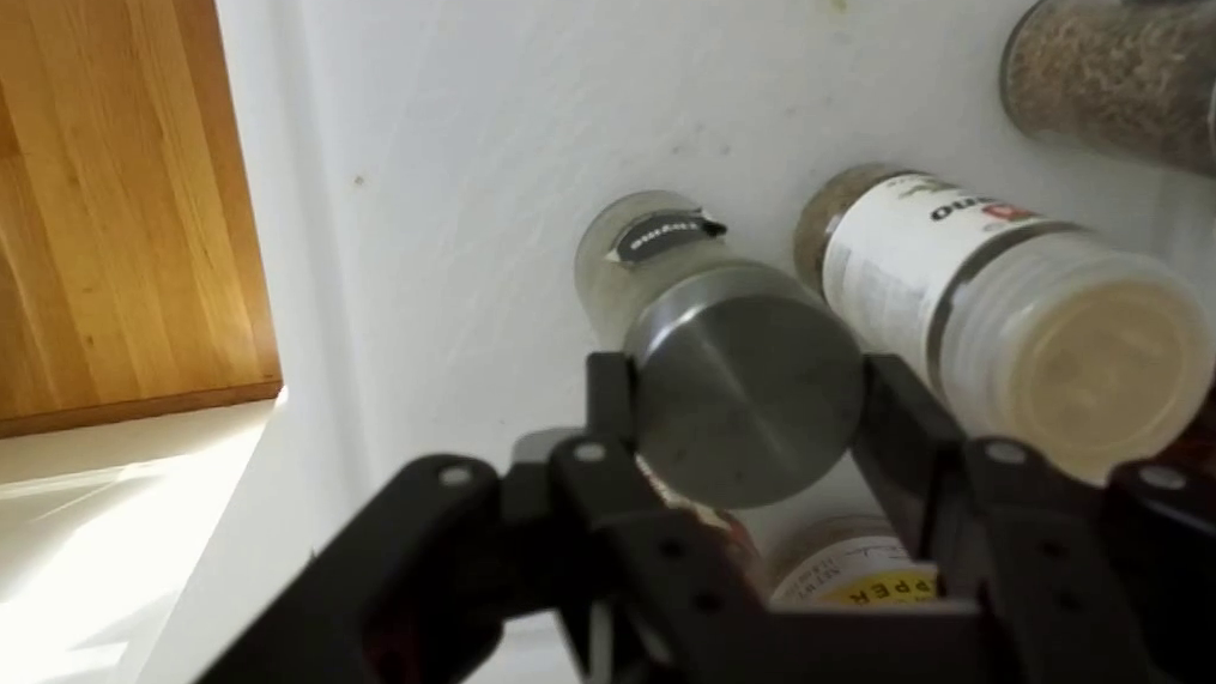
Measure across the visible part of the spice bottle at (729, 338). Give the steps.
Actual size ~ 3.5 cm
Edges: (637, 374), (823, 303)
Size in pixels = sqrt((823 - 637)**2 + (374 - 303)**2) = 199 px
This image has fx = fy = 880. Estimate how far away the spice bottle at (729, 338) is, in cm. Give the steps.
Depth = focal length * actual size / size in pixels = 880 * 3.5 / 199 = 15.5 cm
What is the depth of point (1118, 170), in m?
0.26
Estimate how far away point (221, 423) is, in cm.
119.8
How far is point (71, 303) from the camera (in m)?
1.20
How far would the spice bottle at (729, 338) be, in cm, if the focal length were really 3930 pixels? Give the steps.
Depth = focal length * actual size / size in pixels = 3930 * 3.5 / 199 = 69.1 cm
